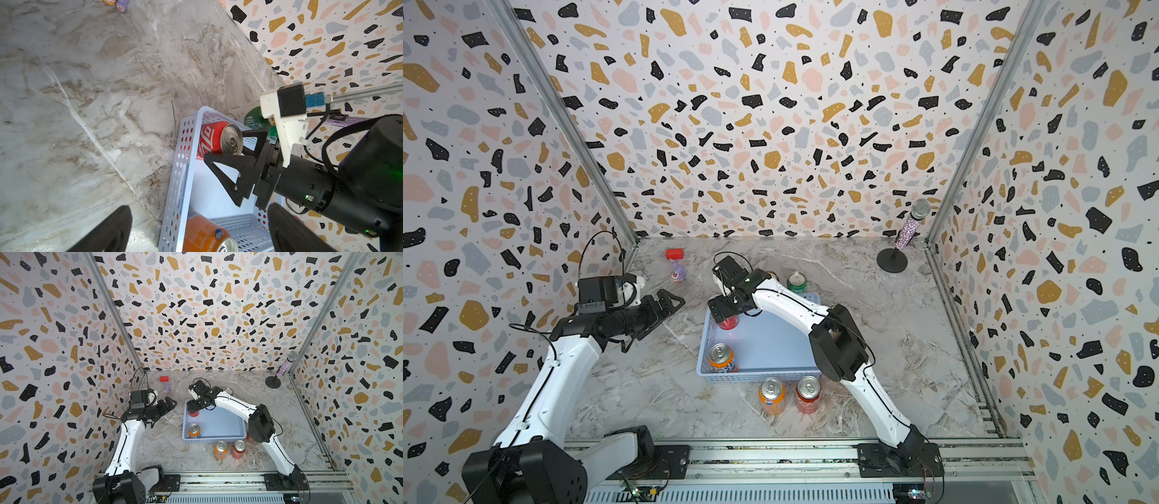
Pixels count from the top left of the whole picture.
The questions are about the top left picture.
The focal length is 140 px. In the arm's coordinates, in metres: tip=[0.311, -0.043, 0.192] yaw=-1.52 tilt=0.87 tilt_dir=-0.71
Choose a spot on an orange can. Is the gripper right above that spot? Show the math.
Orange can: at (204, 235)
Spot straight below the gripper: (130, 175)
Offset right in the image ≈ 0.086 m
Offset up in the image ≈ -0.081 m
Image right, in the arm's axes = (cos(yaw), sin(yaw)) = (cos(-1.52), sin(-1.52)) = (0.051, -0.999)
Image up, in the arm's axes = (-sin(yaw), cos(yaw)) = (0.999, 0.051)
Move = offset right * image right + offset up * image up = 0.086 * (0.051, -0.999) + (-0.081) * (0.999, 0.051) = (-0.077, -0.090) m
New position = tip + move = (0.311, -0.043) + (-0.077, -0.090) = (0.234, -0.133) m
Distance to move = sqrt((-0.077)^2 + (-0.090)^2) = 0.118 m
Lined up (within 0.02 m)? 0.118 >= 0.02, so no
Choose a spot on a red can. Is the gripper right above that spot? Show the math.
Red can: at (218, 139)
Spot straight below the gripper: (130, 175)
Offset right in the image ≈ 0.090 m
Offset up in the image ≈ 0.053 m
Image right, in the arm's axes = (cos(yaw), sin(yaw)) = (cos(-1.52), sin(-1.52)) = (0.051, -0.999)
Image up, in the arm's axes = (-sin(yaw), cos(yaw)) = (0.999, 0.051)
Move = offset right * image right + offset up * image up = 0.090 * (0.051, -0.999) + 0.053 * (0.999, 0.051) = (0.058, -0.087) m
New position = tip + move = (0.311, -0.043) + (0.058, -0.087) = (0.369, -0.130) m
Distance to move = sqrt(0.058^2 + (-0.087)^2) = 0.105 m
Lined up (within 0.02 m)? 0.105 >= 0.02, so no
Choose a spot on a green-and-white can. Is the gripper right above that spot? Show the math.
Green-and-white can: at (253, 117)
Spot straight below the gripper: (130, 175)
Offset right in the image ≈ 0.230 m
Offset up in the image ≈ 0.103 m
Image right, in the arm's axes = (cos(yaw), sin(yaw)) = (cos(-1.52), sin(-1.52)) = (0.051, -0.999)
Image up, in the arm's axes = (-sin(yaw), cos(yaw)) = (0.999, 0.051)
Move = offset right * image right + offset up * image up = 0.230 * (0.051, -0.999) + 0.103 * (0.999, 0.051) = (0.115, -0.225) m
New position = tip + move = (0.311, -0.043) + (0.115, -0.225) = (0.426, -0.268) m
Distance to move = sqrt(0.115^2 + (-0.225)^2) = 0.253 m
Lined up (within 0.02 m)? 0.253 >= 0.02, so no
